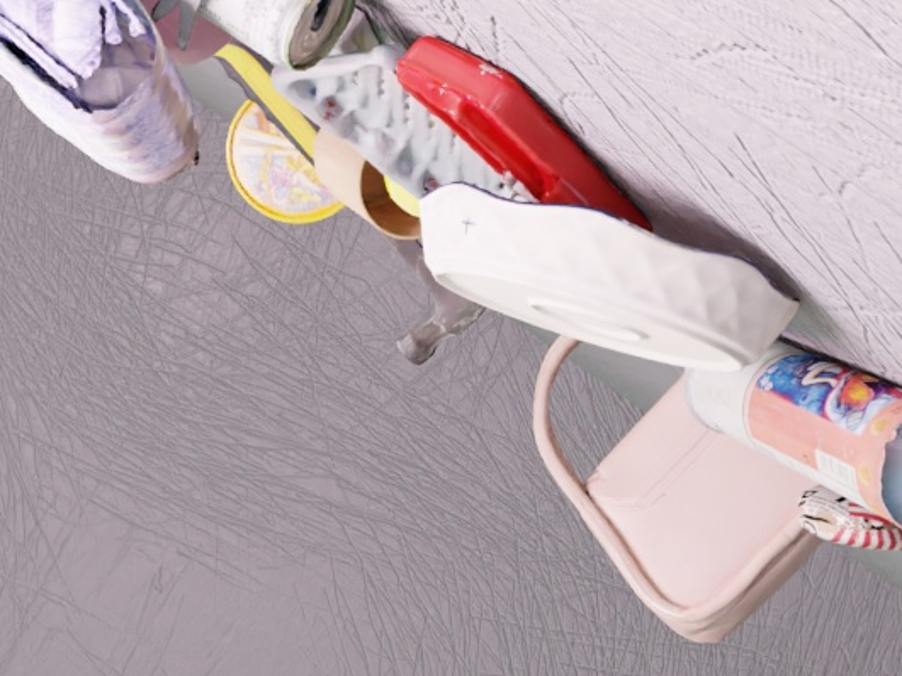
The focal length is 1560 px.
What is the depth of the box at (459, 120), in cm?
85.3
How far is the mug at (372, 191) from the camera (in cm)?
111.6
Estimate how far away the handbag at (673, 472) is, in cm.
108.5
